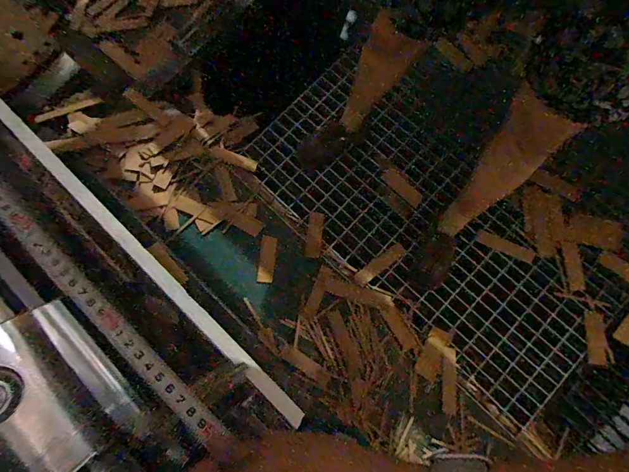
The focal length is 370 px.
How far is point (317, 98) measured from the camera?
110.8 centimetres

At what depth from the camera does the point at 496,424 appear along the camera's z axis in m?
0.911

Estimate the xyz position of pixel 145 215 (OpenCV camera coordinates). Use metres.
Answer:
(-0.486, -0.059, 1.055)

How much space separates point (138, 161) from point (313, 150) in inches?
20.47

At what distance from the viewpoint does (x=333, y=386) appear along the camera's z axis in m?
0.946

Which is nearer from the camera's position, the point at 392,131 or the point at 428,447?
the point at 428,447

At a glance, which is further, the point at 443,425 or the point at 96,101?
the point at 96,101

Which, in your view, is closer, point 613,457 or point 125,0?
point 613,457

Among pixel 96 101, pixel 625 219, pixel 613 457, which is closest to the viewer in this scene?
pixel 613 457

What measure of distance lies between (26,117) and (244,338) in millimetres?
786

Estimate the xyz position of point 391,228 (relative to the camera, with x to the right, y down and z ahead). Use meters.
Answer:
(0.218, -0.021, 1.037)

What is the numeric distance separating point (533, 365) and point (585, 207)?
0.428m

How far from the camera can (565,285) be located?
37.27 inches

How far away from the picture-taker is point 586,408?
34.37 inches

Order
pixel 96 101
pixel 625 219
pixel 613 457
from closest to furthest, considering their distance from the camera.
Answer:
pixel 613 457 → pixel 625 219 → pixel 96 101

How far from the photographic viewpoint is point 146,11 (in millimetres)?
1186

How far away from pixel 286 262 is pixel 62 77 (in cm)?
81.1

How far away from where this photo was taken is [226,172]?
1.103 meters

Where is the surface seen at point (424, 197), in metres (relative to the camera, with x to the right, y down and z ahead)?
(0.310, -0.109, 1.028)

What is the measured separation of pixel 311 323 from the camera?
99.5 cm

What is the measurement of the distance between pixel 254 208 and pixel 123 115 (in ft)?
1.550

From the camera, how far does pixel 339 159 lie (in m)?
1.078

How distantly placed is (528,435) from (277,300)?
70.3 cm
